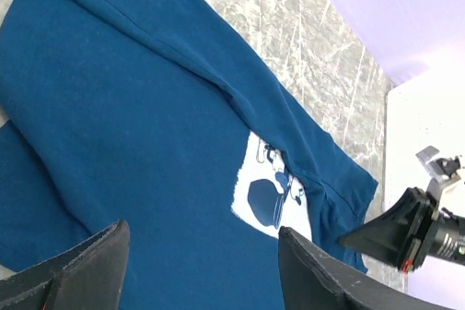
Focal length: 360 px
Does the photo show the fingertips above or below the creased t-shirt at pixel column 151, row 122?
below
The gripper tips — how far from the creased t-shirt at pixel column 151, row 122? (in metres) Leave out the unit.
0.208
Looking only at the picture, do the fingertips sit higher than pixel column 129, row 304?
yes
